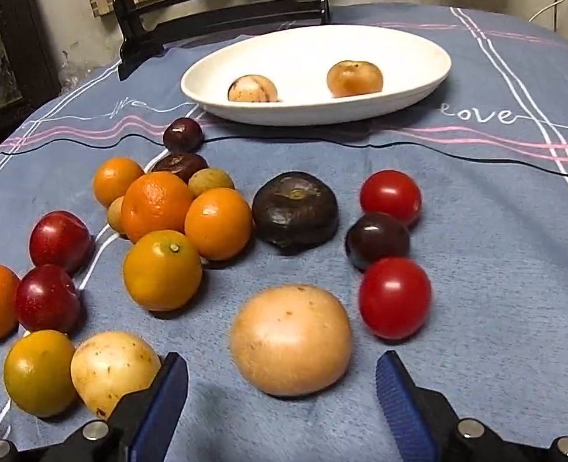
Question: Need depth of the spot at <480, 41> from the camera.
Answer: about 37.6 cm

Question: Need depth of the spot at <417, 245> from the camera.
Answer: about 17.0 cm

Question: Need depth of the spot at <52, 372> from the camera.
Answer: about 12.1 cm

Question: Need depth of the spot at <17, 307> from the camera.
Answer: about 14.9 cm

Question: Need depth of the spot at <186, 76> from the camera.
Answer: about 32.4 cm

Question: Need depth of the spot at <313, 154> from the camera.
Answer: about 24.2 cm

